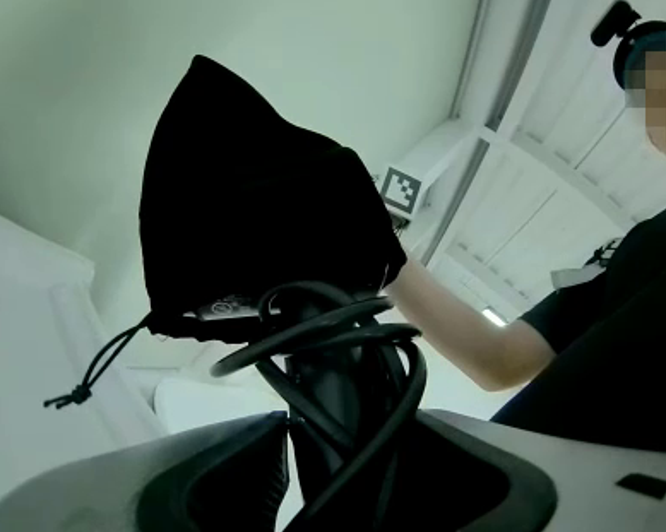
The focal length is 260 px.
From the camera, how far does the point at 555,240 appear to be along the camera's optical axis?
1854 millimetres

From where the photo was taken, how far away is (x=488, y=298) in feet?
9.742

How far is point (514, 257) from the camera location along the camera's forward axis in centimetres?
236.2

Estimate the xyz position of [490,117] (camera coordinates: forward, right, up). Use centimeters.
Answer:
(143.4, 102.3, 100.1)

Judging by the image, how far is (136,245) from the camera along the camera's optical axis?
526mm

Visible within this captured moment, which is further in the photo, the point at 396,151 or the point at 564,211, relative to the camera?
the point at 564,211

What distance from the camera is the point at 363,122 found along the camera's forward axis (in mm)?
902

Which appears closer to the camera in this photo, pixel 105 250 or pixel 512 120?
pixel 105 250

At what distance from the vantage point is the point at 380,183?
34.3 cm

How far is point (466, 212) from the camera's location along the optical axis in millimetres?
2307

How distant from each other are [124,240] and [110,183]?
0.143m

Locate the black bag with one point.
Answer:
(252, 192)

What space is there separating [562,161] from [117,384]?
91.36 inches

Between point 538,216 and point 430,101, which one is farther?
point 538,216

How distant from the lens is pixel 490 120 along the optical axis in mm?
1470

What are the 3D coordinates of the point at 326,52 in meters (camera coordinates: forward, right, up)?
(0.567, -0.020, 0.550)

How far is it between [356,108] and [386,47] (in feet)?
0.737

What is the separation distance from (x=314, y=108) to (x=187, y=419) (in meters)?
0.883
